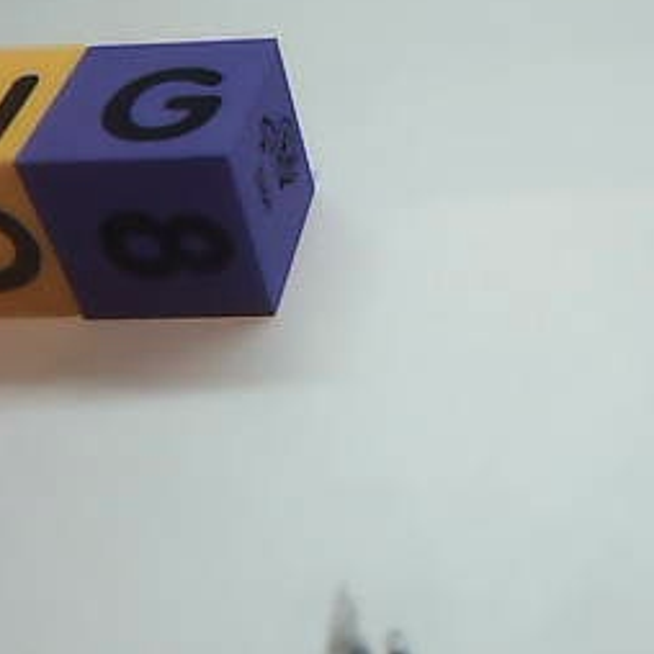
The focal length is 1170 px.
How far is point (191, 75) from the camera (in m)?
0.293
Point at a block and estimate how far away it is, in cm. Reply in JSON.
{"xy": [168, 178], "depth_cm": 27.1}
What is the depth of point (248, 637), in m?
0.229
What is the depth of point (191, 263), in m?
0.287
